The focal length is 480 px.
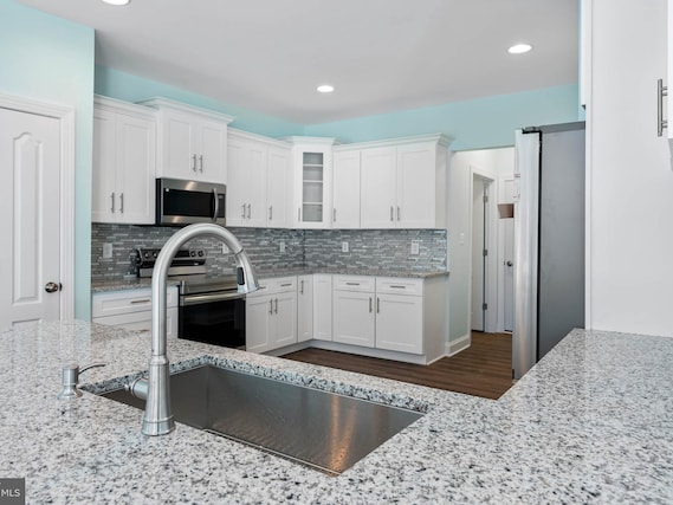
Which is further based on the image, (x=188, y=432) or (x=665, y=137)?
(x=665, y=137)

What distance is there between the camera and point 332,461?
119 cm

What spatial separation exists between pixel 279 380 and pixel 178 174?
3166 millimetres

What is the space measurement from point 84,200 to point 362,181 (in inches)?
114

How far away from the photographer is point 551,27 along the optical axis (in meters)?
3.22

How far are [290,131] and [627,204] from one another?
4657mm

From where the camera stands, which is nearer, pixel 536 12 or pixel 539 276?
pixel 539 276

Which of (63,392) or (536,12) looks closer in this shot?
(63,392)

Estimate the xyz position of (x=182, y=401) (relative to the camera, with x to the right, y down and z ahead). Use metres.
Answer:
(-0.43, 0.42, 1.32)

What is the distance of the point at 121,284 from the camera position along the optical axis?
137 inches

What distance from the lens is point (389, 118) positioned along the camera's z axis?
17.8ft

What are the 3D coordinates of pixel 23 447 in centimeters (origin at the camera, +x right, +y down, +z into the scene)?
(-50, 31, 74)

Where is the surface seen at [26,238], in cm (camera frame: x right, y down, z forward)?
(-192, -9, 288)

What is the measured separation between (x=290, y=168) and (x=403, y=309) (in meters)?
2.04

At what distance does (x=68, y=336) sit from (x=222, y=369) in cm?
60

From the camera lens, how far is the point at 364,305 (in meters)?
4.97

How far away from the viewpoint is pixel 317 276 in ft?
17.3

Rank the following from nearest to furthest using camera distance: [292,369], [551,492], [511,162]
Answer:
[551,492] < [292,369] < [511,162]

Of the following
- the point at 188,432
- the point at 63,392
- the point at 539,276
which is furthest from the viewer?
the point at 539,276

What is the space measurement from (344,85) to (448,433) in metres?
4.06

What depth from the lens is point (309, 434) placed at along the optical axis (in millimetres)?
1221

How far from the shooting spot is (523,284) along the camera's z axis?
8.05 feet

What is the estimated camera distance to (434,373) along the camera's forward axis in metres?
4.46
